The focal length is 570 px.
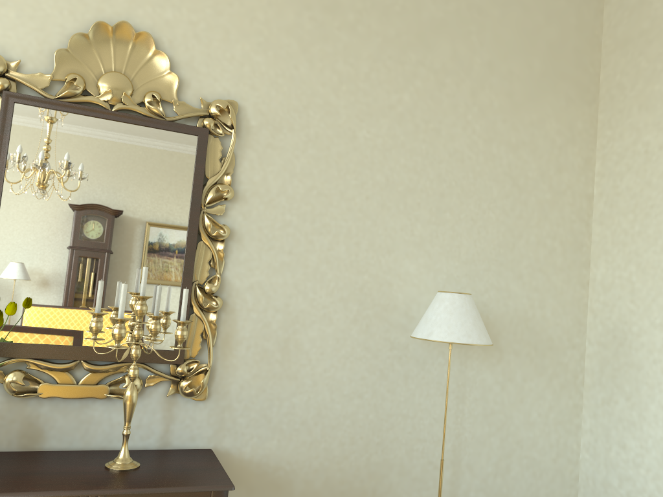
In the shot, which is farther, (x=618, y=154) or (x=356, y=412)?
(x=618, y=154)

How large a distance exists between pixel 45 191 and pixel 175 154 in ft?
1.78

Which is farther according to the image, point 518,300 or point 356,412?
point 518,300

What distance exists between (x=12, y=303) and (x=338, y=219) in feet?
4.78

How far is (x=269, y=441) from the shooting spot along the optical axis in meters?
2.67

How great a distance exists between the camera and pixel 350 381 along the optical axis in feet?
9.28

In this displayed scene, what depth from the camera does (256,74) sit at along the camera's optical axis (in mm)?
2721

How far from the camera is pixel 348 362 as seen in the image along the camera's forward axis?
283cm

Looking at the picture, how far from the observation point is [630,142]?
10.7ft

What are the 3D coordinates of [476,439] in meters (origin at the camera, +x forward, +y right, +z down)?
(3.08, 0.78, 1.02)

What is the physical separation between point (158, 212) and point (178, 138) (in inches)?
13.3

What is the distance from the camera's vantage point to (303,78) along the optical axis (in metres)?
2.81

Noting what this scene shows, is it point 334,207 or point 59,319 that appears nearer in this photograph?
point 59,319

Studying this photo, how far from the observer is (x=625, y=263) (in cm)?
319

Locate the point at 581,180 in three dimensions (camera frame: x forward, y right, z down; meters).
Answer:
(3.43, 1.49, -0.40)

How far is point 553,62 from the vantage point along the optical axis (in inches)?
133

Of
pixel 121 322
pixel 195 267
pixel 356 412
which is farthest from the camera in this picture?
pixel 356 412

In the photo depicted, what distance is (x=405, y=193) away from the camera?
2986mm

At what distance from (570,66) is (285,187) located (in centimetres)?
196

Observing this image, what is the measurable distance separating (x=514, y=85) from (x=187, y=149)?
190 cm

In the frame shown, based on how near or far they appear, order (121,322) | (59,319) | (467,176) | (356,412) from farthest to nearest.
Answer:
(467,176) → (356,412) → (59,319) → (121,322)

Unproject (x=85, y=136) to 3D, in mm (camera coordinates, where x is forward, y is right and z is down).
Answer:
(2386, -1021, -464)

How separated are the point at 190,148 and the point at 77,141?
18.0 inches
